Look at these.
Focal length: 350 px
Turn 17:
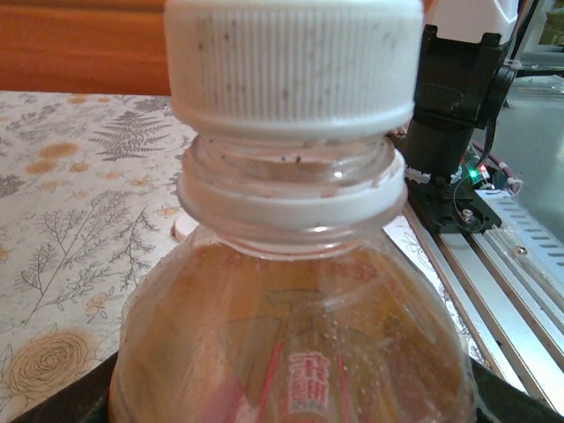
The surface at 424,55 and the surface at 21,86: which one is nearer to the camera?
the surface at 424,55
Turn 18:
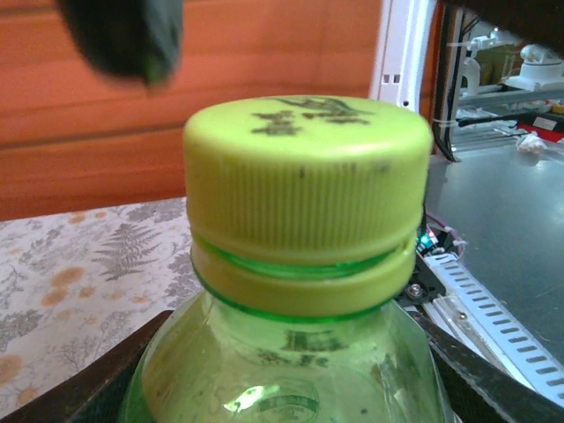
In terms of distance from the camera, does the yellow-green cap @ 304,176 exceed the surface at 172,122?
nope
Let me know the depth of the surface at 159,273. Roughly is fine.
18 inches
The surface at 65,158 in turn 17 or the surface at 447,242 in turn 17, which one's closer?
the surface at 447,242 in turn 17
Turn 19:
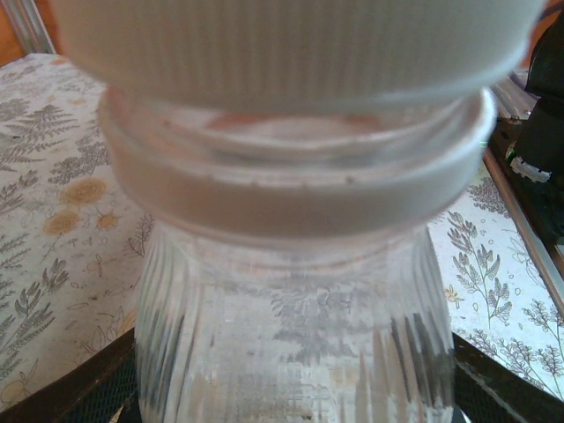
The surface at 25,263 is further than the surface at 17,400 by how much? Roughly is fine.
3 inches
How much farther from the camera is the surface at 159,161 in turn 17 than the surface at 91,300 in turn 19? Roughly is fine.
6 inches
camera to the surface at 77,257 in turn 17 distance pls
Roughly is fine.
10 inches
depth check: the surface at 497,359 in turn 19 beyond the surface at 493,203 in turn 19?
nope
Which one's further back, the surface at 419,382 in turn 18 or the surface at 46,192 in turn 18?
the surface at 46,192 in turn 18
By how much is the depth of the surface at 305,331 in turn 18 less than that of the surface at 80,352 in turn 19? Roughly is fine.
5 inches
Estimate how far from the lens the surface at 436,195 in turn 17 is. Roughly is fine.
13 inches
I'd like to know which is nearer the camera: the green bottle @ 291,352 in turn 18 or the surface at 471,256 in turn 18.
the green bottle @ 291,352 in turn 18
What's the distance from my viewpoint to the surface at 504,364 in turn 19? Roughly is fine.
8 inches
